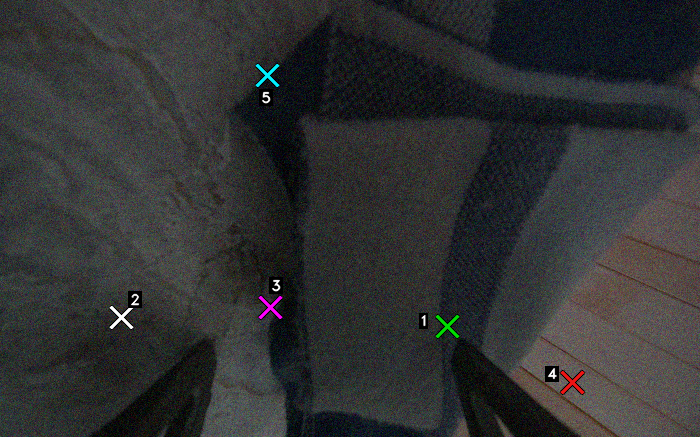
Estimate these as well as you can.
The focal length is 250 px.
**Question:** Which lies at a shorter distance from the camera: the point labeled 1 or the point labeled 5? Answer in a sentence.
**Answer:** Measured from the camera, the closer of the point labeled 1 and the point labeled 5 is the point labeled 5.

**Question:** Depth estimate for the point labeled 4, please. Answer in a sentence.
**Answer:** The distance from the camera to the point labeled 4 is 308 mm.

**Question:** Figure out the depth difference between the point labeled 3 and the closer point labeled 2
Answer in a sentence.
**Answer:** From the camera, the point labeled 3 is more distant than the point labeled 2 by 37 mm.

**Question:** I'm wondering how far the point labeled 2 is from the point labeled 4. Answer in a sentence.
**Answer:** The estimated distance from the point labeled 2 to the point labeled 4 is 463 mm.

